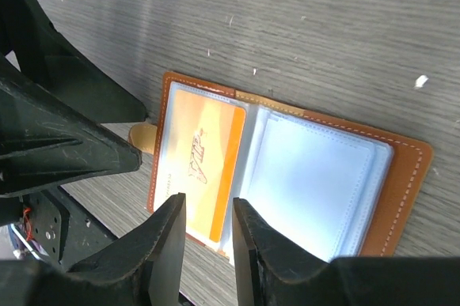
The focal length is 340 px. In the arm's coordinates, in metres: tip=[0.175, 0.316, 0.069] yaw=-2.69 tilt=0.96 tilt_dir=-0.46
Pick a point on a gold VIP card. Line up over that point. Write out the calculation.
Gold VIP card: at (204, 122)
Going straight down, the gripper lands at: (264, 186)
Error right in the picture ≈ -0.042 m
Error up in the picture ≈ 0.033 m
Picture right, in the arm's axes = (cos(yaw), sin(yaw)) = (cos(-2.69), sin(-2.69)) = (-0.900, -0.436)
Picture up, in the arm's axes = (-sin(yaw), cos(yaw)) = (0.436, -0.900)
Move = error right × picture right + error up × picture up = -0.042 × (-0.900, -0.436) + 0.033 × (0.436, -0.900) = (0.052, -0.011) m
Target = tip + move = (0.175, 0.316) + (0.052, -0.011) = (0.227, 0.305) m
Length of the move = √(0.052² + (-0.011)²) = 0.053 m
Lined up before moving (within 0.02 m)? 0.053 ≥ 0.02, so no
